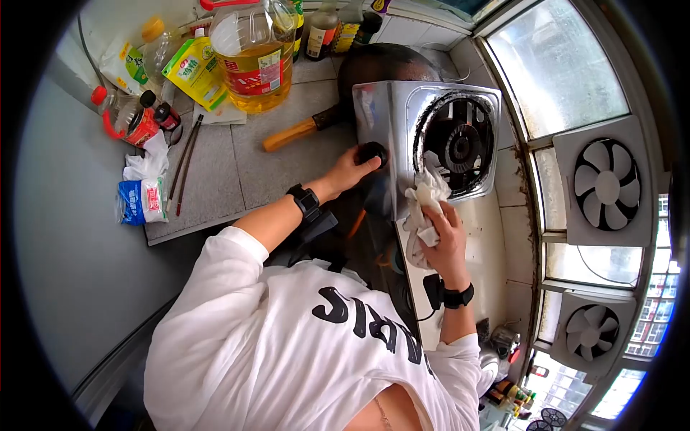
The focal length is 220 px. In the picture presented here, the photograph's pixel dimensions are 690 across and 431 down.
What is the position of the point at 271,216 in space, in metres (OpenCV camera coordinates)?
(-0.128, 0.007, 0.343)

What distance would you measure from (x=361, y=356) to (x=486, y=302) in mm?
949

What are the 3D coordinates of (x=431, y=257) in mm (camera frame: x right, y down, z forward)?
(141, 79, 361)

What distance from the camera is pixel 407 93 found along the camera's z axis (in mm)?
343

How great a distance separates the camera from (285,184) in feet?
1.562

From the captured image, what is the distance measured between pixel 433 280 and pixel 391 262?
0.970 ft

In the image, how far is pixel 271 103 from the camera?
0.471 m

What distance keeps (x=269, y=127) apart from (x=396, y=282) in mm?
626

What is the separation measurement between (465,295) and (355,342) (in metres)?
0.221

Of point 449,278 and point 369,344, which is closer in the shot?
point 369,344

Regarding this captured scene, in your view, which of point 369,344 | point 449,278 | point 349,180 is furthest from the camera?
point 349,180

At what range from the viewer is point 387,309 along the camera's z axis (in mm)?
319

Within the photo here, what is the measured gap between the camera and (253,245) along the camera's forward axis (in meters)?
0.282

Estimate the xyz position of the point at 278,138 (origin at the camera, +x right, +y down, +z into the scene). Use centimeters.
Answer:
(-15.6, -15.9, 43.9)

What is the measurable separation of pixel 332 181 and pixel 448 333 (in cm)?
34.8

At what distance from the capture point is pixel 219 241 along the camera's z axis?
0.835 feet

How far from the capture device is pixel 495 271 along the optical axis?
761mm

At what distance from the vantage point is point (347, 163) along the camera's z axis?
399 mm

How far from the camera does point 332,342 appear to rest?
0.187m

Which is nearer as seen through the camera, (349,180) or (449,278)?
(449,278)

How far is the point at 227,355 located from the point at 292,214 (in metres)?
0.256

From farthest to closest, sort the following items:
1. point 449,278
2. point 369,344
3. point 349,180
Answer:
point 349,180
point 449,278
point 369,344
